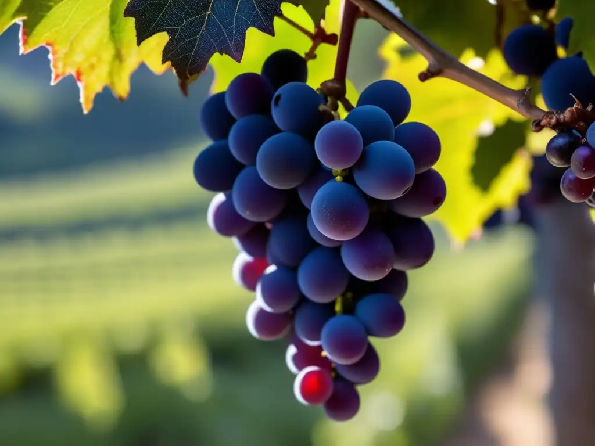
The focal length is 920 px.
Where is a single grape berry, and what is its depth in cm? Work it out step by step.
Location: (529, 50)
Edges: (502, 53), (555, 46)
Apparent size = sqrt((555 - 502)**2 + (53 - 46)**2) = 53 px
Physical size ~ 1.7 cm
Depth = focal length * physical size / apparent size = 920 * 1.7 / 53 = 29.5 cm
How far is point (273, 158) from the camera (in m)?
0.250
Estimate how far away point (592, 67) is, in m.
0.274
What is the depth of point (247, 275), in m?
0.306
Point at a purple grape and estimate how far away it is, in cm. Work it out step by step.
Location: (384, 171)
Edges: (353, 174), (415, 166)
Apparent size = sqrt((415 - 353)**2 + (174 - 166)**2) = 63 px
Physical size ~ 1.6 cm
Depth = focal length * physical size / apparent size = 920 * 1.6 / 63 = 23.4 cm
